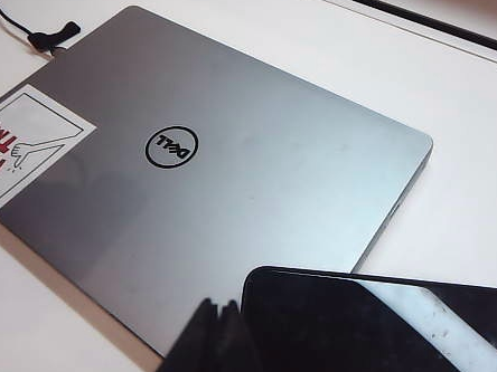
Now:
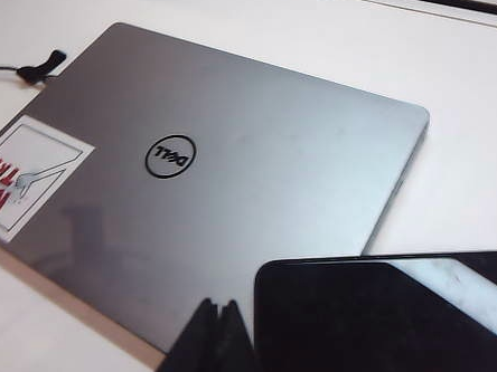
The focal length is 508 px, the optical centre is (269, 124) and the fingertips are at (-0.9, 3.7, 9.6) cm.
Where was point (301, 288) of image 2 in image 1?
[290, 298]
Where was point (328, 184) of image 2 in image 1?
[326, 198]
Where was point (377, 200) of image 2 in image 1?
[373, 220]
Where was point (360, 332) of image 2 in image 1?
[342, 349]
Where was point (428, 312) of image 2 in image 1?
[409, 340]
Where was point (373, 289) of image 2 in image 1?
[359, 309]
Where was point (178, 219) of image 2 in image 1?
[173, 212]
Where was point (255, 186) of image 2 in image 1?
[254, 189]
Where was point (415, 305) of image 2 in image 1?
[398, 331]
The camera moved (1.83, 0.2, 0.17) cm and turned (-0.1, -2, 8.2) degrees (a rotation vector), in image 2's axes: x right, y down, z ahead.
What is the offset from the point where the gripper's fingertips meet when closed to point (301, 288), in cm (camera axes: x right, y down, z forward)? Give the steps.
Same point in image 1: (290, 298)
Lens distortion: small
Corrected for the turn = (290, 298) rotated by (0.1, 2, -8.2) degrees = (332, 291)
Shift in x = 332 − 301 = 31 px
Pixels from centre = 332 − 269 = 63 px
Depth = (focal length × move right − pixels from centre × move ahead) ÷ shift = (508 × 1.83 − 63 × 0.17) ÷ 31 = (929.64 − 10.71) ÷ 31 = 918.93 ÷ 31 = 29.6 cm
Right of the camera = (x − centre x) × depth ÷ focal length = (301 − 269) × 29.6 ÷ 508 = 1.9 cm
Down from the camera = (y − centre y) × depth ÷ focal length = (288 − 124) × 29.6 ÷ 508 = 9.6 cm
From the fingertips = (right, down, depth) − fingertips = (1.9, 9.6, 29.6) − (-0.9, 3.7, 9.6) = (2.8, 5.9, 20.0) cm
Would closing now pinch that exact spot? no
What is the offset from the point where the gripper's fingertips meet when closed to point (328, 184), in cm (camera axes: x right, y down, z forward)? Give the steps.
Same point in image 1: (326, 198)
Lens distortion: small
Corrected for the turn = (326, 198) rotated by (0.1, 2, -8.2) degrees = (354, 187)
Shift in x = 354 − 328 = 26 px
Pixels from centre = 354 − 269 = 85 px
Depth = (focal length × move right − pixels from centre × move ahead) ÷ shift = (508 × 1.83 − 85 × 0.17) ÷ 26 = (929.64 − 14.45) ÷ 26 = 915.19 ÷ 26 = 35.2 cm
Right of the camera = (x − centre x) × depth ÷ focal length = (328 − 269) × 35.2 ÷ 508 = 4.1 cm
Down from the camera = (y − centre y) × depth ÷ focal length = (184 − 124) × 35.2 ÷ 508 = 4.2 cm
From the fingertips = (right, down, depth) − fingertips = (4.1, 4.2, 35.2) − (-0.9, 3.7, 9.6) = (5.0, 0.5, 25.6) cm
Would closing now pinch that exact spot? no
